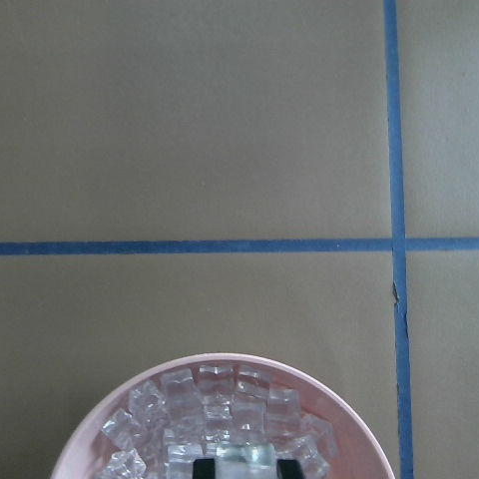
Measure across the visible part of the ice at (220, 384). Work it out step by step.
Actual span ~ 2.5 cm
Edges: (197, 384), (234, 384)
Apparent span = 234 - 197 = 37 px
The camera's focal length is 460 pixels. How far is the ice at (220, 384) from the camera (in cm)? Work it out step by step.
Depth = focal length * actual span / apparent span = 460 * 2.5 / 37 = 31.1 cm
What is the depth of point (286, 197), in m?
0.362
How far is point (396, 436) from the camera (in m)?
0.352
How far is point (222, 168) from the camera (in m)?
0.364
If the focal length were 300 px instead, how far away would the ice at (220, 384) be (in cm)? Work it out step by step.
Depth = focal length * actual span / apparent span = 300 * 2.5 / 37 = 20.3 cm
